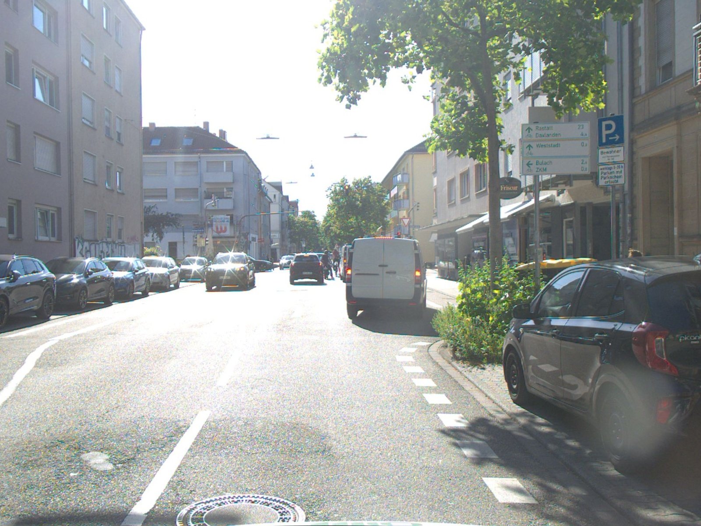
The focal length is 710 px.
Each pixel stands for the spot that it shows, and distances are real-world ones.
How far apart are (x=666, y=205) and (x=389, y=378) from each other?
10677mm

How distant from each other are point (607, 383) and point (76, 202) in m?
31.6

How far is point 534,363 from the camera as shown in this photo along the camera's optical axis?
7.02 meters

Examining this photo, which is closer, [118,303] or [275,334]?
[275,334]

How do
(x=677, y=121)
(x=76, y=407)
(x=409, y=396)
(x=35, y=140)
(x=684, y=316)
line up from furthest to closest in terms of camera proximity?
(x=35, y=140) → (x=677, y=121) → (x=409, y=396) → (x=76, y=407) → (x=684, y=316)

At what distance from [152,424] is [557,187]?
17.3m

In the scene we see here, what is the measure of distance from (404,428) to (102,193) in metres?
34.0

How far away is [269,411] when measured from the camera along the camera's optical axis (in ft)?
23.4

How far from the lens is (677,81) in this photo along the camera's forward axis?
15.2m

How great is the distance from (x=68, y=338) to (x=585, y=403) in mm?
11203

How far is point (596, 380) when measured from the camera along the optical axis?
5539mm

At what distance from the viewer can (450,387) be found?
8568 millimetres

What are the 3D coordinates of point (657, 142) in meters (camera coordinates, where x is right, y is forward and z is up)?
(6.85, 15.97, 2.57)

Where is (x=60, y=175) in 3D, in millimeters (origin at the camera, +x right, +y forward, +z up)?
(-12910, 31139, 3689)

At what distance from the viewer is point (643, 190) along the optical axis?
1683 centimetres

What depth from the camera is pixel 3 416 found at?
7.15m

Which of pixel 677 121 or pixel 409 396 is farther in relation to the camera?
pixel 677 121

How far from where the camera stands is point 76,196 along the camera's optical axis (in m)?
33.3

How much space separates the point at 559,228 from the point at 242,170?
5940cm

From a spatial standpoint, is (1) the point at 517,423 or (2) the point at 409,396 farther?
(2) the point at 409,396

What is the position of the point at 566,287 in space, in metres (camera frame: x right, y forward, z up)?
(1.99, 6.59, -0.22)

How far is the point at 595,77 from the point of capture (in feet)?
35.3

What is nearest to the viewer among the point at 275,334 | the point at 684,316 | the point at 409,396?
the point at 684,316
